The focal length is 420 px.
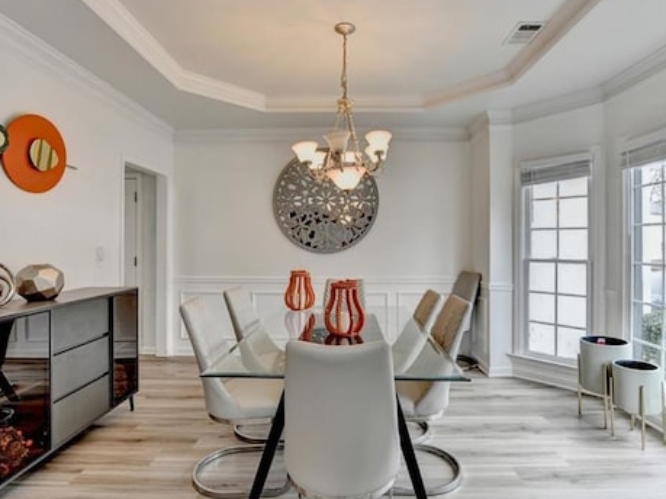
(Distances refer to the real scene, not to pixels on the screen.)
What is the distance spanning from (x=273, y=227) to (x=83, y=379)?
245 centimetres

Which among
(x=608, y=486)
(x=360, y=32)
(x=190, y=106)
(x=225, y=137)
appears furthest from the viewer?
(x=225, y=137)

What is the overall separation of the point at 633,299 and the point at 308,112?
3.28m

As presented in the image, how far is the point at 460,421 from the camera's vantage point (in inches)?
120

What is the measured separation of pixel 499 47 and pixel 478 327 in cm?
277

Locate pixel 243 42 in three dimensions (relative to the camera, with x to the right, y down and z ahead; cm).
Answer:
(-62, -145, 295)

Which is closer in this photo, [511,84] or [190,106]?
[511,84]

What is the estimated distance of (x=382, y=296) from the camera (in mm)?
4718

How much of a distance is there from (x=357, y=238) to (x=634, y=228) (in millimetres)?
2588

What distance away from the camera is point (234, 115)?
427 centimetres

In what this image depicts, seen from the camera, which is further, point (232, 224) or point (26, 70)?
point (232, 224)

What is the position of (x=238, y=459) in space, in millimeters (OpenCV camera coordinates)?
(-570, 1288, 2622)

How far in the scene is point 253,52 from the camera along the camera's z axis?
122 inches

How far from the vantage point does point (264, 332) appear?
2.96m

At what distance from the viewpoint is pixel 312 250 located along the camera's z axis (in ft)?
15.5

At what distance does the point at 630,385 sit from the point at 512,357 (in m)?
1.47

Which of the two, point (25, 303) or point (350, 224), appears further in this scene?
point (350, 224)

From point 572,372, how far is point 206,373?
322 centimetres

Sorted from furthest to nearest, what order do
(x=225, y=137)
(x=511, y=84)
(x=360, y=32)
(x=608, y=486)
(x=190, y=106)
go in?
(x=225, y=137) → (x=190, y=106) → (x=511, y=84) → (x=360, y=32) → (x=608, y=486)

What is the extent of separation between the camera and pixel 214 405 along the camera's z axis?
7.41ft

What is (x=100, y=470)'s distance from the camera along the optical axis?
8.28ft

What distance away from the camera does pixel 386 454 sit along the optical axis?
1594 millimetres

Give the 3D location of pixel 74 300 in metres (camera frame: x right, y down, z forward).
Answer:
(-1.55, 0.31, 2.63)
